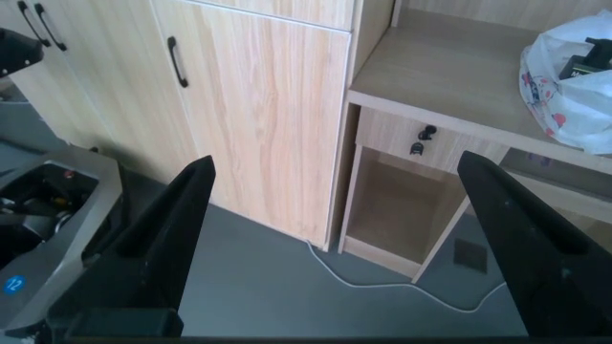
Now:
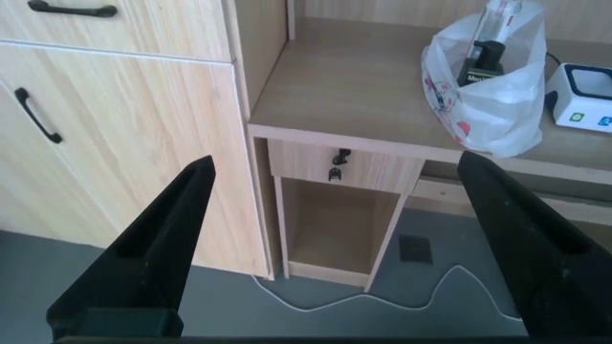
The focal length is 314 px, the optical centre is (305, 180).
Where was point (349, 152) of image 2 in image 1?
[435, 130]
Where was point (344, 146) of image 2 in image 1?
[433, 123]
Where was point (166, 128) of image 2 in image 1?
[276, 85]
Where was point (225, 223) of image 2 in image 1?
[300, 183]
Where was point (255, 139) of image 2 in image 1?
[350, 105]
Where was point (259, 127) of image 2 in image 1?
[358, 94]
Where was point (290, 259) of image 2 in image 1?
[347, 234]
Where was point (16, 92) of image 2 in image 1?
[168, 40]
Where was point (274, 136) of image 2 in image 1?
[369, 104]
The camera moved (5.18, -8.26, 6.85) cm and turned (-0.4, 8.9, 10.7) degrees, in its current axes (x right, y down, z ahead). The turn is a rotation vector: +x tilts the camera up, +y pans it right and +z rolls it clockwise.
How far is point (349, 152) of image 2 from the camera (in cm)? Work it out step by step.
In image 1: (435, 130)
Lens distortion: small
With the camera's turn undone = (435, 130) rotated by (0.4, -8.9, -10.7) degrees = (370, 112)
Disparity in y = 112 - 152 = -40 px
Pixels from centre = 112 - 180 = -68 px
Depth = (focal length * move down - pixels from centre * move ahead) / disparity = (314 * (-8.26) - (-68) * 6.85) / (-40) = (-2593.64 - (-465.8)) / (-40) = -2127.84 / (-40) = 53.2 cm
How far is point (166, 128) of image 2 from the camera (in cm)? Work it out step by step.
In image 1: (276, 85)
Lens distortion: small
With the camera's turn undone = (276, 85) rotated by (0.4, -8.9, -10.7) degrees = (208, 92)
Disparity in x = 208 - 166 = 42 px
Pixels from centre = 208 - 305 = -97 px
Depth = (focal length * move right - pixels from centre * move ahead) / disparity = (314 * 5.18 - (-97) * 6.85) / 42 = (1626.52 - (-664.45)) / 42 = 2290.97 / 42 = 54.5 cm
